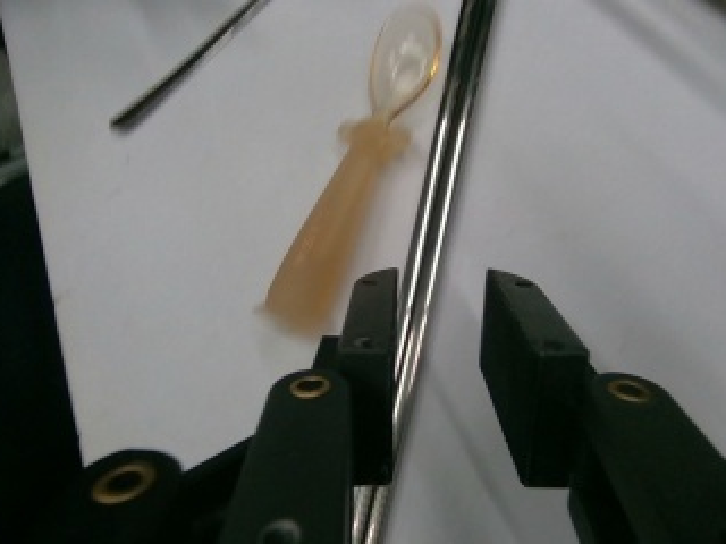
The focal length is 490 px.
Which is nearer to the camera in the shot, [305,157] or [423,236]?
[423,236]

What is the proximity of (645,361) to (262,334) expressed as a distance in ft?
0.364

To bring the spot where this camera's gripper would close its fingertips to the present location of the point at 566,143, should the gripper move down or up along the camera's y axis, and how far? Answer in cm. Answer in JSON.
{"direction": "up", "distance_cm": 5.0}

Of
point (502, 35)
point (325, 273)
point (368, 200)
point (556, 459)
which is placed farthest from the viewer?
point (502, 35)

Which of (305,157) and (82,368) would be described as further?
(305,157)

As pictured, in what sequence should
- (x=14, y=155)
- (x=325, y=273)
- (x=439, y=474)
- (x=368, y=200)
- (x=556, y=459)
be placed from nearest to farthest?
(x=556, y=459), (x=439, y=474), (x=325, y=273), (x=368, y=200), (x=14, y=155)

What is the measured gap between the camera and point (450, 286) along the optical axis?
0.492ft

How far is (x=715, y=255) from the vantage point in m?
0.137

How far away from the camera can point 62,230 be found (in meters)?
0.193

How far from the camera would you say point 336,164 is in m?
0.180

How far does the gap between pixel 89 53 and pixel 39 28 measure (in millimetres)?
43

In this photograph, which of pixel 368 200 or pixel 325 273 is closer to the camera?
pixel 325 273

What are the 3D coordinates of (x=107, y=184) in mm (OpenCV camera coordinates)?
(-100, -34, 199)

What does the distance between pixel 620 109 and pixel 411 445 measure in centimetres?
13.3

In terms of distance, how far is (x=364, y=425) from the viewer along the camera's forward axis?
7.6cm

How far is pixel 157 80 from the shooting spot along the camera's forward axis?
8.71 inches

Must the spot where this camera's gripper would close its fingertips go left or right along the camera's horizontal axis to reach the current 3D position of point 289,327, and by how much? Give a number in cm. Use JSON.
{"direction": "left", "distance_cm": 3.8}

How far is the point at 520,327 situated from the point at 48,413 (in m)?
0.178

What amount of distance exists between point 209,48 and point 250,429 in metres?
0.170

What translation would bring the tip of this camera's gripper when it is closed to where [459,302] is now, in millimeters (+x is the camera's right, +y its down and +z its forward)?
(14, 3, 36)

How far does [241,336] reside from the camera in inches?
6.18

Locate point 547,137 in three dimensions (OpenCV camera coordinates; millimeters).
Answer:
(64, -47, 167)

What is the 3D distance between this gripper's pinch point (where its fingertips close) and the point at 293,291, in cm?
4.8

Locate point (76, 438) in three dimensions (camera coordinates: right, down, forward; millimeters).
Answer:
(-98, 57, 174)

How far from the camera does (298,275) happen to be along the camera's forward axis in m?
0.145

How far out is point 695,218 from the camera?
0.143 meters

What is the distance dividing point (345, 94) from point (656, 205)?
119 millimetres
